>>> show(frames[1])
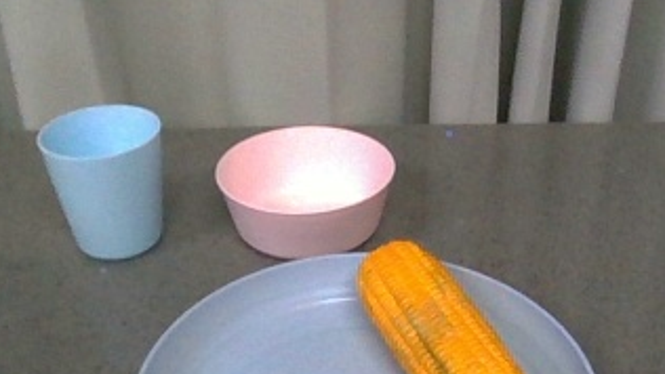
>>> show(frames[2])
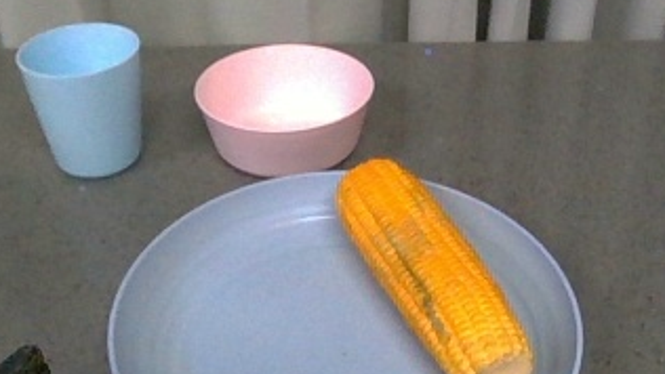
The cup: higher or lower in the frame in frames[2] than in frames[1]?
higher
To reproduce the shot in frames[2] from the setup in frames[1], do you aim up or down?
down
